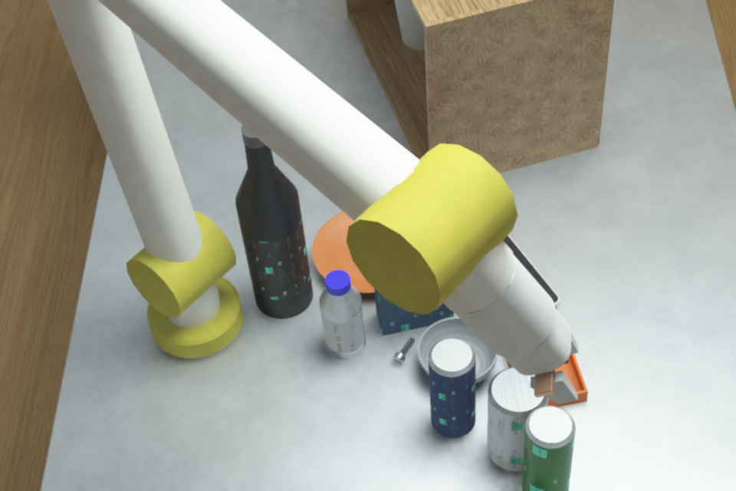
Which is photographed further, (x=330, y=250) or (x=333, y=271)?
(x=330, y=250)

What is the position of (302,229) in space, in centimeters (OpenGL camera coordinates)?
(-8.0, 2.0, -155.1)

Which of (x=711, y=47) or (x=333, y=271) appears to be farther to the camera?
(x=711, y=47)

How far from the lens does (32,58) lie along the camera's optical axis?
3454mm

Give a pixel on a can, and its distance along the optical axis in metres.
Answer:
(452,387), 1.415 metres

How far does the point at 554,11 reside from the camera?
5.213 feet

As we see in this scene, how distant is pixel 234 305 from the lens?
63.24 inches

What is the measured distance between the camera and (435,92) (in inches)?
64.09

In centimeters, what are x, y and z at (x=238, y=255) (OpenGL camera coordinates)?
(-17.4, -1.3, -170.9)

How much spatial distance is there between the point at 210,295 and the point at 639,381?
20.99 inches

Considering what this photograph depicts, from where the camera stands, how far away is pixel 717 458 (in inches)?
57.42

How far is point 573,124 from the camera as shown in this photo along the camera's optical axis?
5.744 ft

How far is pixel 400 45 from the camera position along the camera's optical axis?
77.19 inches

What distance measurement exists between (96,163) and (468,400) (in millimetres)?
1936

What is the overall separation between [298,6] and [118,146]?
2.456ft

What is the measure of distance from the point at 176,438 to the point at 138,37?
0.77 meters

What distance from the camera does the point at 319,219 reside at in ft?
5.71
